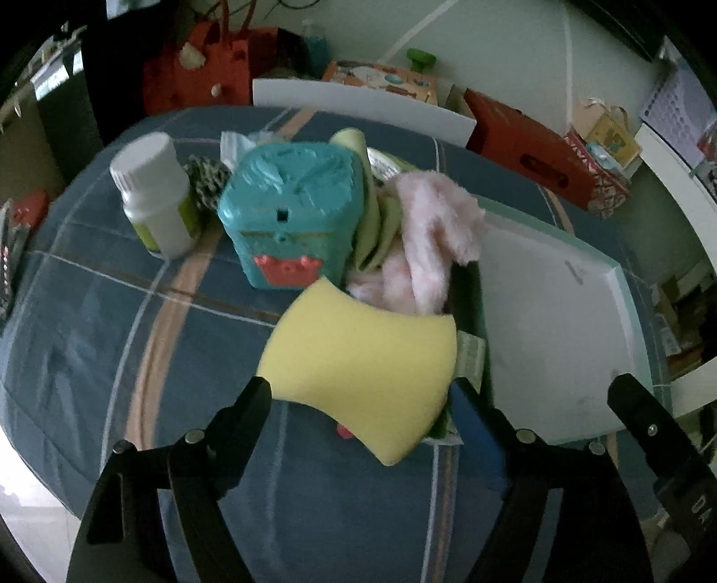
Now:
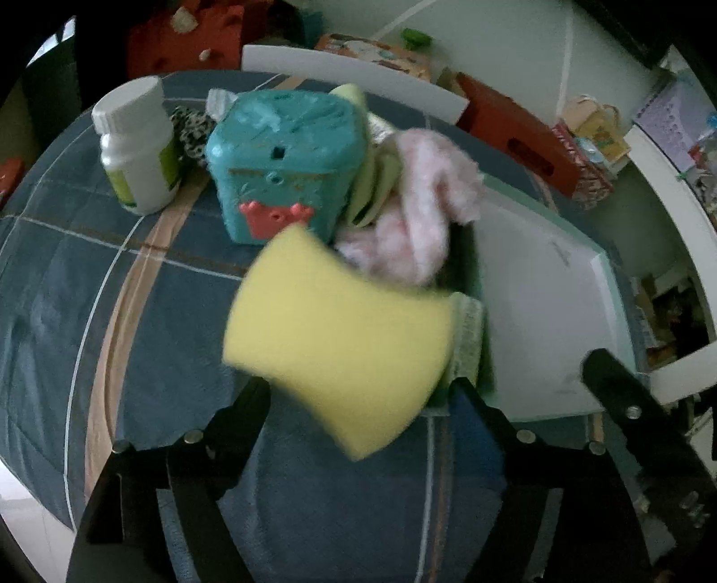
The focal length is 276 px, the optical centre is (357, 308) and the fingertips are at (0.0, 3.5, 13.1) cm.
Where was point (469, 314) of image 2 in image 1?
[470, 352]
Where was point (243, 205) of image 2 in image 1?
[257, 258]
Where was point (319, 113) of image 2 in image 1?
[319, 169]
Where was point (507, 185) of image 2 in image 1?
[516, 210]
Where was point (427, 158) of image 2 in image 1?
[423, 205]
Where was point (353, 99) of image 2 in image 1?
[353, 146]
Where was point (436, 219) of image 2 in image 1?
[434, 264]
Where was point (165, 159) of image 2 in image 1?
[183, 211]
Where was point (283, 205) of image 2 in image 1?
[293, 258]
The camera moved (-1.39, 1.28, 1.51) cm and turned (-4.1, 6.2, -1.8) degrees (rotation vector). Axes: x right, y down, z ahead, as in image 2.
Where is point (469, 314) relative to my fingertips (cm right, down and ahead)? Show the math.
Same point in image 1: (470, 352)
Lens distortion: small
Corrected for the turn = (470, 352) rotated by (4.1, -6.2, 1.8) degrees = (435, 334)
Shift in x = 435 - 469 = -34 px
Pixels from centre = 435 - 357 = 78 px
Depth = (focal length * move right - pixels from centre * move ahead) / shift = (276 * (-1.39) - 78 * 1.51) / (-34) = (-383.64 - 117.78) / (-34) = -501.42 / (-34) = 14.7 cm
Right of the camera: about 6.4 cm
Down from the camera: about 0.3 cm
From the fingertips = (right, down, depth) - fingertips = (6.4, 0.3, 14.7) - (0.0, 3.5, 13.1) = (6.4, -3.2, 1.6) cm
Between the fingers? no
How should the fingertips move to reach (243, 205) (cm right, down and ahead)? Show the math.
Same point in image 1: (257, 258)
Lens distortion: too large to triangulate
Depth: about 13.1 cm
Right of the camera: about -6.1 cm
Down from the camera: about -5.5 cm
From the fingertips = (right, down, depth) - fingertips = (-6.1, -5.5, 13.1) - (0.0, 3.5, 13.1) = (-6.1, -9.0, 0.0) cm
Between the fingers? no
